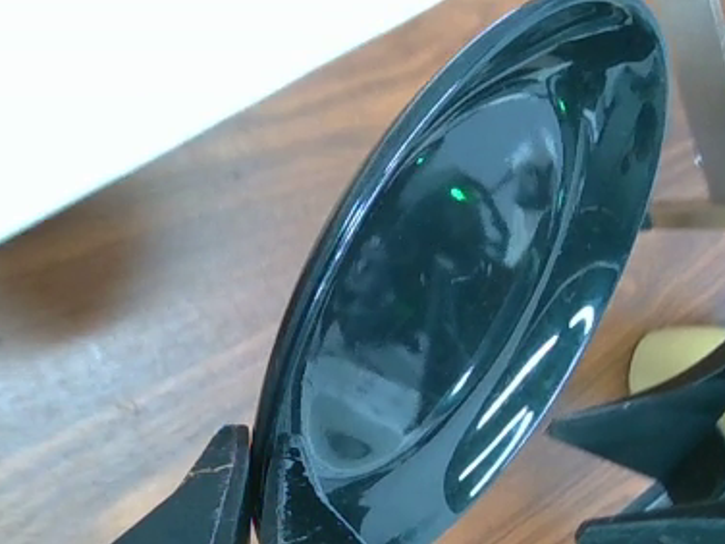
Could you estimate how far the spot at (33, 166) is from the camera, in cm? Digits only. 10.9
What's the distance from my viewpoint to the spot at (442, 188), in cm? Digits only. 18.2
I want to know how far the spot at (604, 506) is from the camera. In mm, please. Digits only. 572
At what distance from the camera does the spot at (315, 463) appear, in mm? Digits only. 177
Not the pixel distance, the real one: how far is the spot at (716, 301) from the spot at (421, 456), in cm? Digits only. 52.5
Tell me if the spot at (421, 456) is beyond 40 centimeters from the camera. no
